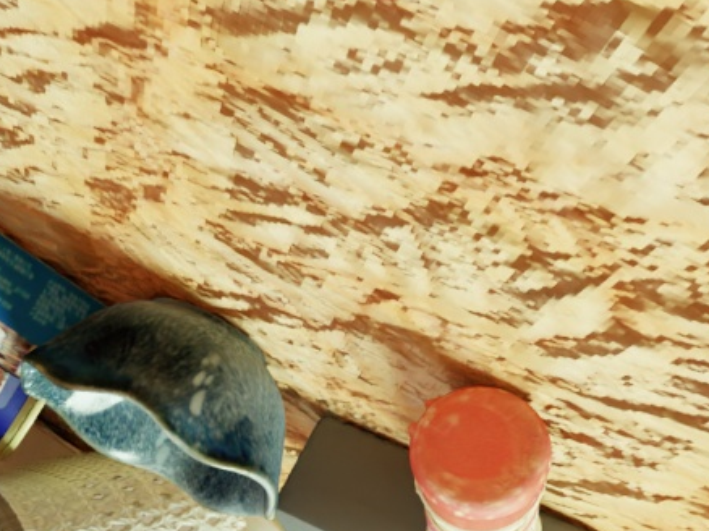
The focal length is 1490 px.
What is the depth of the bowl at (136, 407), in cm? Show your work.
Edge pixels: (22, 357), (279, 489)
Real size: about 10.8 cm
Size in pixels = sqrt((279 - 22)^2 + (489 - 357)^2) = 289 px
Depth = focal length * real size / size in pixels = 1490 * 10.8 / 289 = 55.7 cm
